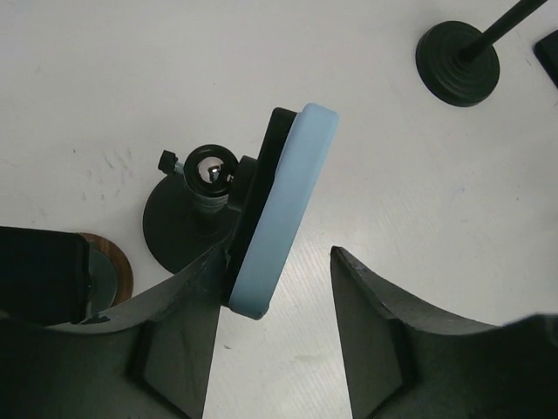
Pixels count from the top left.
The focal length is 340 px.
### How far away does the spot at pixel (316,53) sit from the point where this was shot in cm?
approx. 40 centimetres

### What's the z-distance of the spot at pixel (114,161) from the camera in cm?
approx. 33 centimetres

### Is the spot at pixel (509,248) out past 89 centimetres from the camera? Return a boolean.
false

### Distance of the spot at pixel (208,240) from the lens in cm?
approx. 31 centimetres

### How much farther from the viewer is the spot at pixel (506,77) than the spot at pixel (101,43) in cm?
approx. 11 centimetres

